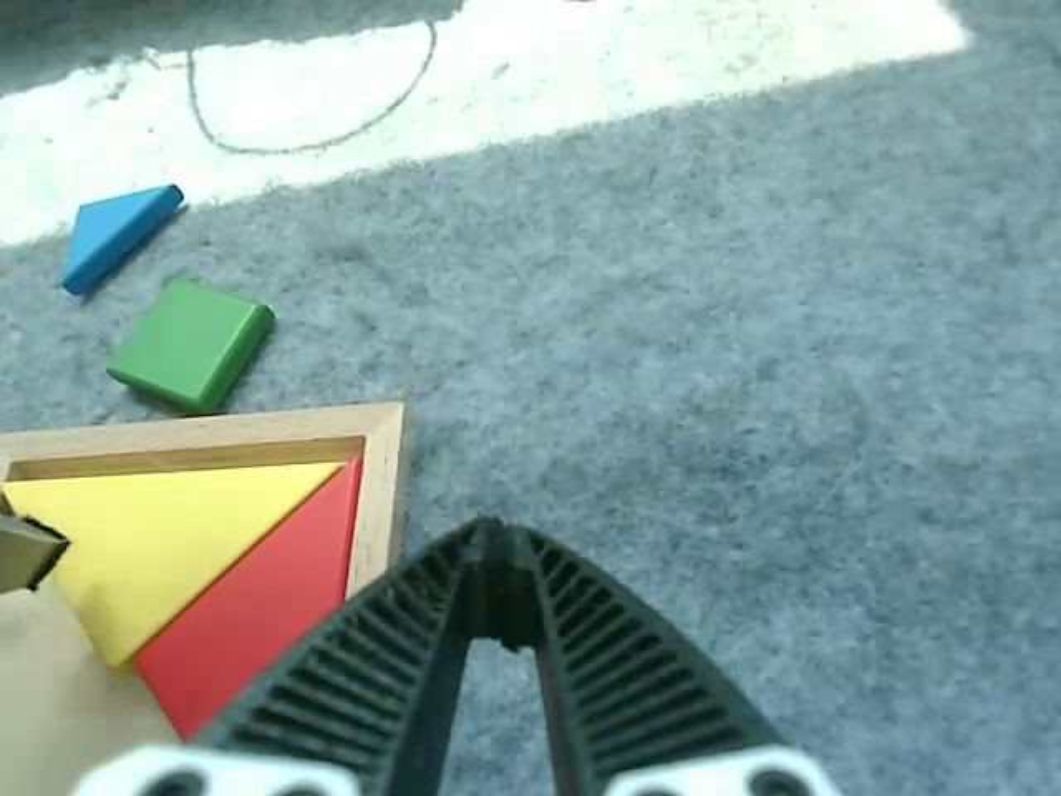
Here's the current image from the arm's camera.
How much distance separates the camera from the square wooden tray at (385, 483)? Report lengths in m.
It's 0.181m away.

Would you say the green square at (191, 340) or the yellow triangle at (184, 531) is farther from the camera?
The more distant is the green square.

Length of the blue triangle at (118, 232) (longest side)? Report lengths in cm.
It's 3.8cm long.

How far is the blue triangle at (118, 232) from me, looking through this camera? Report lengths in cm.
Looks like 23.9cm.

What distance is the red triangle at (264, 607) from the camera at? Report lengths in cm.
I'd say 16.9cm.

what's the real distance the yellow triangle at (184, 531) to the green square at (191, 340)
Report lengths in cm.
About 5.8cm apart.

